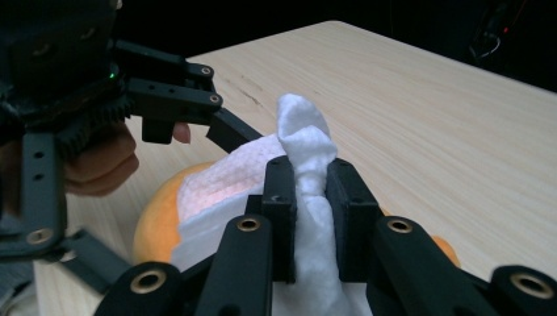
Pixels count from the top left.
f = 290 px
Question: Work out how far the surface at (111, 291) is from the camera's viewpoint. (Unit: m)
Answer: Somewhere near 0.051 meters.

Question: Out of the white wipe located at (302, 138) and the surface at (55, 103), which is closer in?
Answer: The white wipe located at (302, 138), it seems.

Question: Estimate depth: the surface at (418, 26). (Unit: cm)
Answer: Around 151.0 centimeters.

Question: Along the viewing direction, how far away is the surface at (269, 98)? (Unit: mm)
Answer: It's 392 millimeters away.

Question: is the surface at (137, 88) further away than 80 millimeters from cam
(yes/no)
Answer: Yes

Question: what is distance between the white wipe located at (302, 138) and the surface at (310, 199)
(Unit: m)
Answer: The distance is about 0.026 meters.

